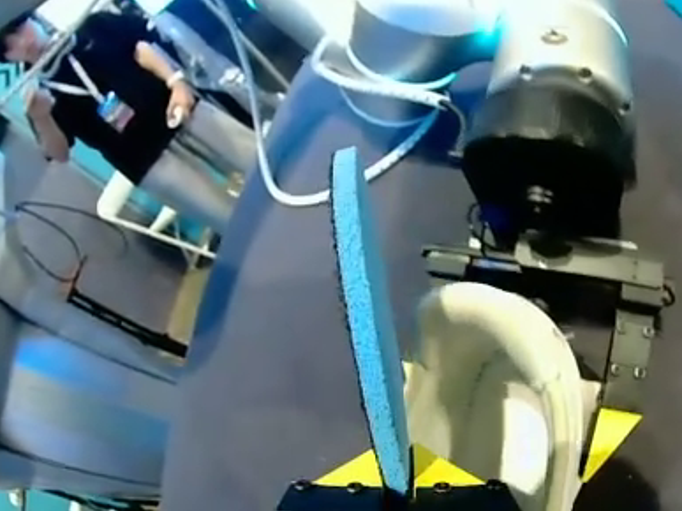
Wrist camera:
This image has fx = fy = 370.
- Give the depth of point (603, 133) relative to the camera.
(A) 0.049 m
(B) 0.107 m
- (B)
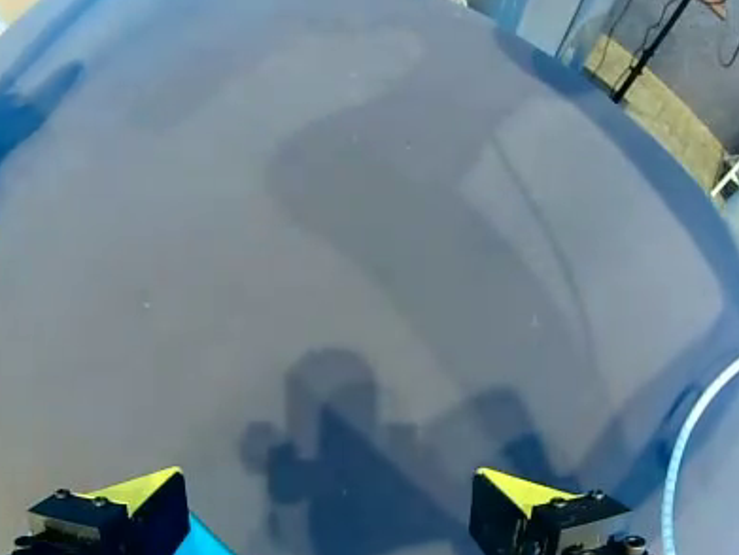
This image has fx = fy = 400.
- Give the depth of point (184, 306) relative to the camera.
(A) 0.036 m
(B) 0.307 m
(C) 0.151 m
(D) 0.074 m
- (B)
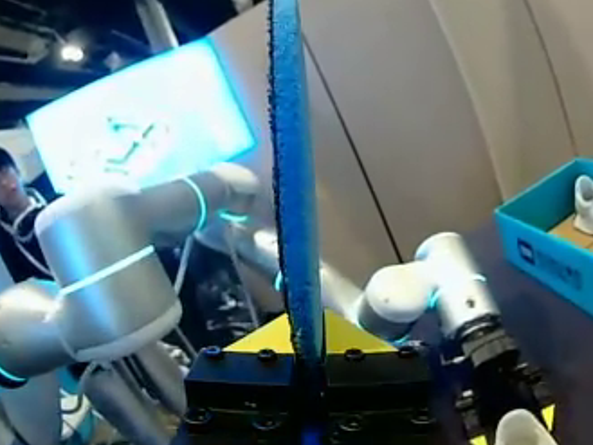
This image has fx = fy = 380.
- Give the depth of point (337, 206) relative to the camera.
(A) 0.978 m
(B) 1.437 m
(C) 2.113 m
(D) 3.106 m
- (C)
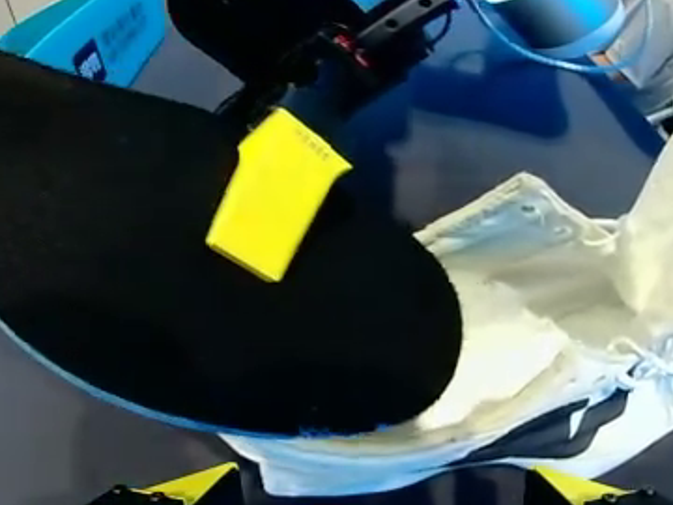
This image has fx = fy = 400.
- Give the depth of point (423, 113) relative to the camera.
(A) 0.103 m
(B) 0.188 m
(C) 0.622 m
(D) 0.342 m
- (D)
